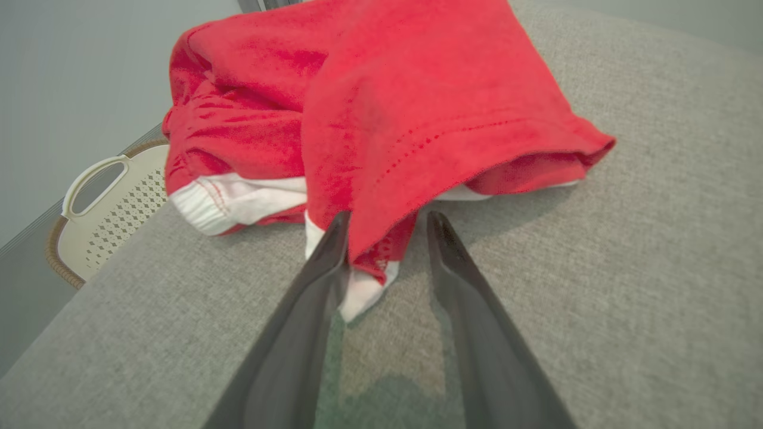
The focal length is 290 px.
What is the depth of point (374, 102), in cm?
9.3
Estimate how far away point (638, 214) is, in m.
0.11
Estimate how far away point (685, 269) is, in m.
0.10
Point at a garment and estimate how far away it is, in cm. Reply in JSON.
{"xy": [364, 106], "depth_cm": 9.6}
